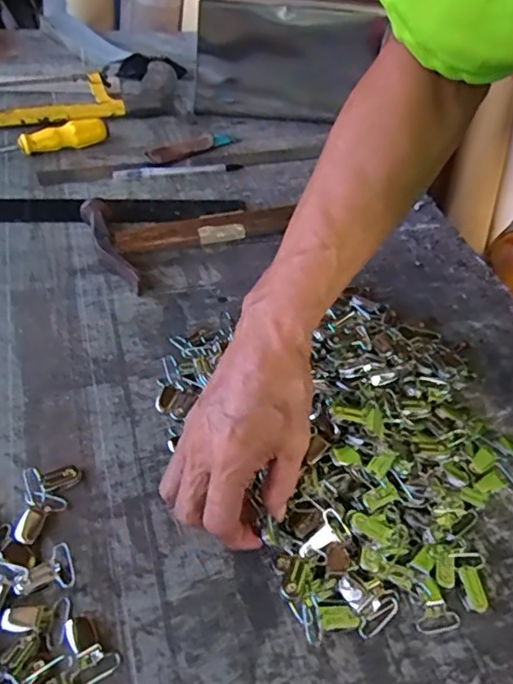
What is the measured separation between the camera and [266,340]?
344 millimetres

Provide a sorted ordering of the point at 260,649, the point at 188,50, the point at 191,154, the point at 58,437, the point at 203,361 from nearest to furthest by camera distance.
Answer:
1. the point at 260,649
2. the point at 58,437
3. the point at 203,361
4. the point at 191,154
5. the point at 188,50

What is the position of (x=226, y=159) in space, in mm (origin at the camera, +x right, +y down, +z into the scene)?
(-38, -226, 706)

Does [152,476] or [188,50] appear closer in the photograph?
[152,476]

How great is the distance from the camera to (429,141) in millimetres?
383

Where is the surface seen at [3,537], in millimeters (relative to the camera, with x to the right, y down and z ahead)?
(-157, 121, 355)

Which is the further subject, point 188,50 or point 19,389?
point 188,50

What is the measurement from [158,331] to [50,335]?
9.1 cm

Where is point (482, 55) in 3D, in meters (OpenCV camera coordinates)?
(0.129, -0.164, 0.334)

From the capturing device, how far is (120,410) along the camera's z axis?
0.435 metres

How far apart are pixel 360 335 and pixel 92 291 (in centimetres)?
24.3

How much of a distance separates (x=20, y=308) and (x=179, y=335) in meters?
0.142

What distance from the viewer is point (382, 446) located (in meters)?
0.401

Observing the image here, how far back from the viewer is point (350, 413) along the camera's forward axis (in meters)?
0.407

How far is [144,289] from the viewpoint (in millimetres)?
528

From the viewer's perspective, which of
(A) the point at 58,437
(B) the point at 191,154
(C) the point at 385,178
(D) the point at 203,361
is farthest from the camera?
(B) the point at 191,154

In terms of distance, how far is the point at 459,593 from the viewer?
374mm

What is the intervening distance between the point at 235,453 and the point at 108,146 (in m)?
0.505

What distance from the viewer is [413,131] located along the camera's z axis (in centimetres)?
37.6

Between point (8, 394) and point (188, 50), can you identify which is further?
point (188, 50)

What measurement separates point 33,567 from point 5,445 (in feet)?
0.320

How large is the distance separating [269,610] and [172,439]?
0.132m

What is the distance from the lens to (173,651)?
32.9 cm
